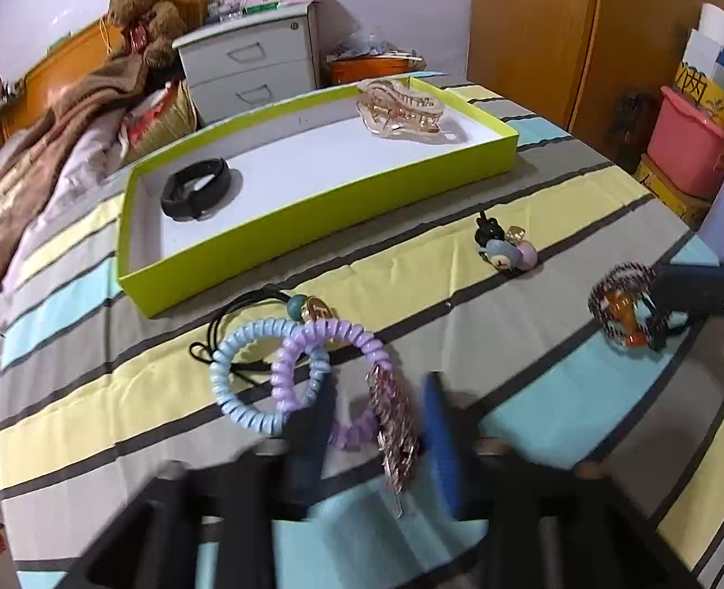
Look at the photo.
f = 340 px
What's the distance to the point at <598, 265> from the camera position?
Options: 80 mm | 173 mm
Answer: 173 mm
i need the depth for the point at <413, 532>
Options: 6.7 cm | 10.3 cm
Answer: 10.3 cm
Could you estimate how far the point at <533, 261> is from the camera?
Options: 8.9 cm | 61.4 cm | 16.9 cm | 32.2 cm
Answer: 16.9 cm
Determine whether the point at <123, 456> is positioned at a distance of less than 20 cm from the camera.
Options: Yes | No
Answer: Yes
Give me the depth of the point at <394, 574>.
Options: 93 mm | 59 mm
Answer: 93 mm
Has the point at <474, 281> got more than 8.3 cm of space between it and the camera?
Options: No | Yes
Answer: Yes
